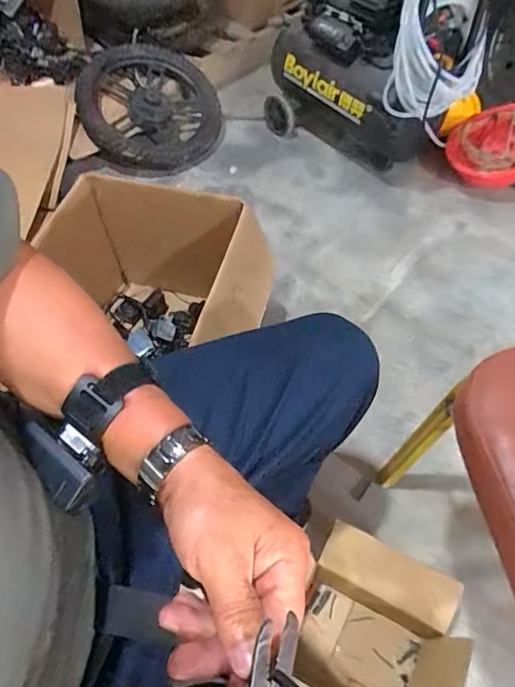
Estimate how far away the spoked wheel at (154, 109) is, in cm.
139.4
